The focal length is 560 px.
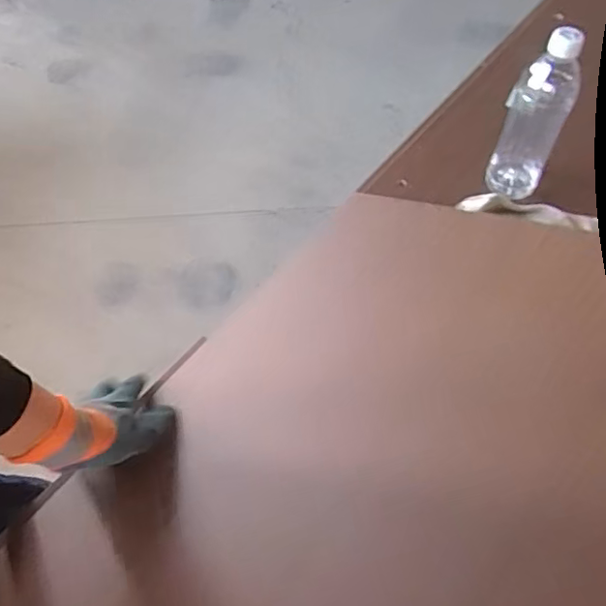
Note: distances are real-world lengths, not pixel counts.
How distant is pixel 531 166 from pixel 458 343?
0.34 m

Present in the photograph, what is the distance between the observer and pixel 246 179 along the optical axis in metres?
1.73

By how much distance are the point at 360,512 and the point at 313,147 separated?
61.60 inches

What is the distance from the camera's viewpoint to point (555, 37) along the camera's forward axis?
59.3cm

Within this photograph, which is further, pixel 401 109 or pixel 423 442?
pixel 401 109

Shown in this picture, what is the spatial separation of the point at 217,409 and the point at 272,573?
186mm

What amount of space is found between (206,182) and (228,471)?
1.34 m

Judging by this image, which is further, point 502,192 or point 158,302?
point 158,302

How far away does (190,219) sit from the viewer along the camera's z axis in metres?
1.68

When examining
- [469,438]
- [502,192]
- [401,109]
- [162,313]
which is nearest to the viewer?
[469,438]

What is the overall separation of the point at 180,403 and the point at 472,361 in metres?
0.30

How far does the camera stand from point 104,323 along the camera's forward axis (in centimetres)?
146.4

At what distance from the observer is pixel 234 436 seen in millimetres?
553

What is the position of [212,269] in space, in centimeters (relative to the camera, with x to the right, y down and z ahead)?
(-24.2, -8.9, 150.3)

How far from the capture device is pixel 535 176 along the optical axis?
0.75 m

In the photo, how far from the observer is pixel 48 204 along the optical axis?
171.9cm

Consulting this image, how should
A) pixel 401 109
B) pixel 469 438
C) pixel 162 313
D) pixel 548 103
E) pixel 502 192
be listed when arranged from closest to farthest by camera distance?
pixel 469 438, pixel 548 103, pixel 502 192, pixel 162 313, pixel 401 109

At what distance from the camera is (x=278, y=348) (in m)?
0.61

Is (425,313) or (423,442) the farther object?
(425,313)

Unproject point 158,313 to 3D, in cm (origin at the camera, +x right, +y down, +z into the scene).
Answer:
(-38.0, 2.7, 147.3)

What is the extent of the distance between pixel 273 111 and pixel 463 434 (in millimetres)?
1742

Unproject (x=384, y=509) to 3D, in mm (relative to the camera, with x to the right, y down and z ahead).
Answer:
(66, 167, 454)

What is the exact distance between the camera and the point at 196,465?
539 mm
